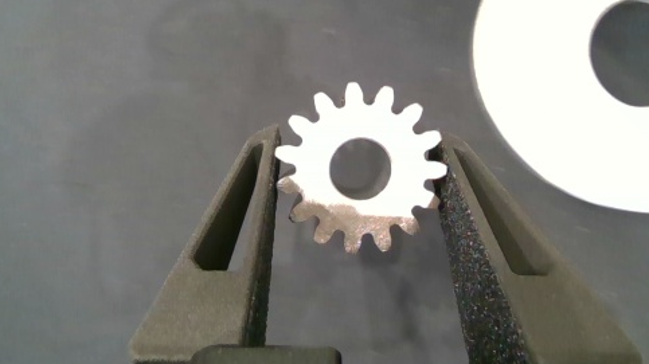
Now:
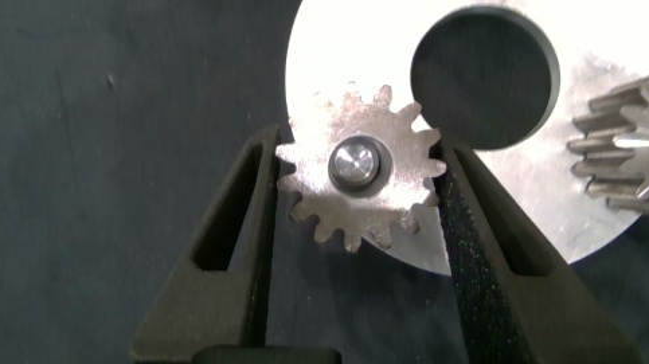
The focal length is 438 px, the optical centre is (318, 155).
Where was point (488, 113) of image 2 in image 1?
[637, 82]
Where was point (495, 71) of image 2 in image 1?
[644, 50]
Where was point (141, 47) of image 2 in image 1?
[354, 10]
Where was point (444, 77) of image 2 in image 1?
[602, 51]
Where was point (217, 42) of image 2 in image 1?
[417, 10]
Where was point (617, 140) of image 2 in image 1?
out of view
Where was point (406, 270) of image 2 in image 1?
[563, 203]
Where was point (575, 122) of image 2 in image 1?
out of view
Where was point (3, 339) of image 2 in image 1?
hidden
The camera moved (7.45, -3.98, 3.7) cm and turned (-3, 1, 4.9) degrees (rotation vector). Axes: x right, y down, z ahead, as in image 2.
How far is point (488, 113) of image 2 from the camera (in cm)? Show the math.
In image 1: (637, 82)
Lens distortion: small
Corrected for the turn = (637, 82) rotated by (3, -1, -4.9) degrees = (621, 33)
Disparity in x = 621 - 488 = 133 px
Pixels from centre = 621 - 318 = 303 px
Depth = (focal length * move right - pixels from centre * move ahead) / disparity = (438 * 7.45 - 303 * 3.7) / 133 = (3263.1 - 1121.1) / 133 = 2142 / 133 = 16.1 cm
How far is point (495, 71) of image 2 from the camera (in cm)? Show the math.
In image 1: (644, 50)
Lens distortion: small
Corrected for the turn = (644, 50) rotated by (3, -1, -4.9) degrees = (626, 0)
Disparity in x = 626 - 495 = 131 px
Pixels from centre = 626 - 318 = 308 px
Depth = (focal length * move right - pixels from centre * move ahead) / disparity = (438 * 7.45 - 308 * 3.7) / 131 = (3263.1 - 1139.6) / 131 = 2123.5 / 131 = 16.2 cm
